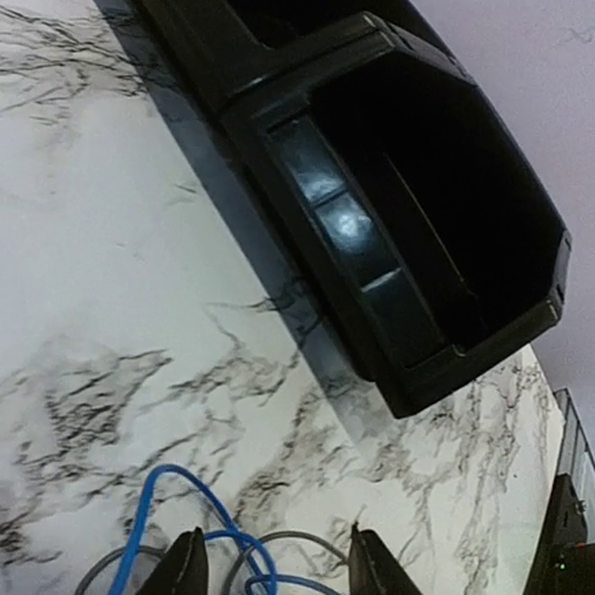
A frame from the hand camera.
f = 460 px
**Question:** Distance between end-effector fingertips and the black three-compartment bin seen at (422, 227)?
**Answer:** Around 0.232 m.

